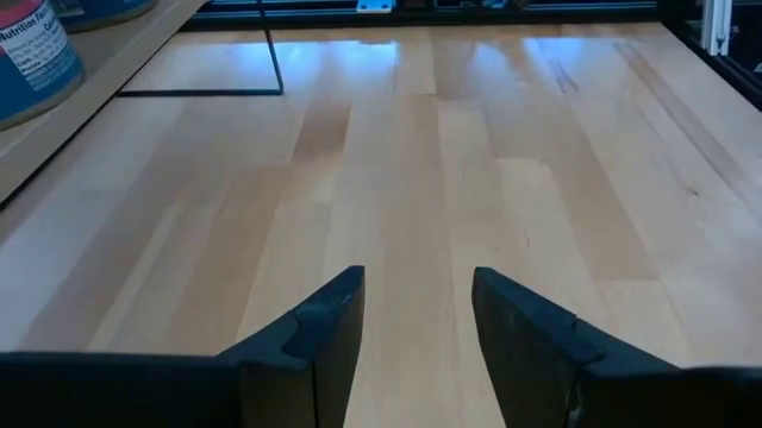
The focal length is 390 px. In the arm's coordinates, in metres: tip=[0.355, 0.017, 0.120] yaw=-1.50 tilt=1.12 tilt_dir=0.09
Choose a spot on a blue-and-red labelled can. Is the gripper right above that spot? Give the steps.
Blue-and-red labelled can: pixel (41, 64)
Spot straight below the gripper: (415, 423)
Gap right in the picture ~ -0.149 m
Gap up in the picture ~ 0.092 m
Picture right, in the arm's axes = (cos(yaw), sin(yaw)) = (cos(-1.50), sin(-1.50)) = (0.071, -0.997)
Picture up, in the arm's axes = (-sin(yaw), cos(yaw)) = (0.997, 0.071)
Move = gap right * picture right + gap up * picture up = -0.149 * (0.071, -0.997) + 0.092 * (0.997, 0.071) = (0.081, 0.155) m
New position = tip + move = (0.355, 0.017) + (0.081, 0.155) = (0.436, 0.172) m
Length of the move = sqrt(0.081**2 + 0.155**2) = 0.175 m
Lined up (within 0.02 m)? 0.175 >= 0.02, so no
